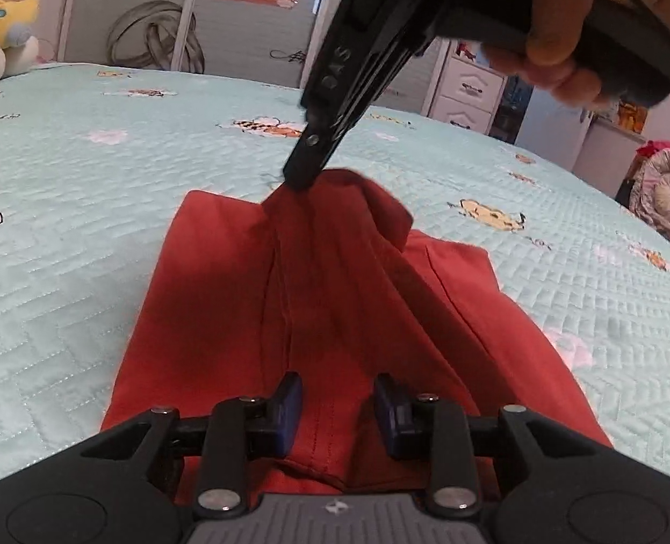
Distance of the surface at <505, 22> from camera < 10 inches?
Yes.
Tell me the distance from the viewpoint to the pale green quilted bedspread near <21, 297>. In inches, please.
6.4 inches.
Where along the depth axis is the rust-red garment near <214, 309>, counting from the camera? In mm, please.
190 millimeters.
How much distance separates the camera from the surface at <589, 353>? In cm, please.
25.6 centimeters.
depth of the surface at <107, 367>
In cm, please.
14.9 centimeters.
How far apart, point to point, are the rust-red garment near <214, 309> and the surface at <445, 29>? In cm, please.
17.2 centimeters.
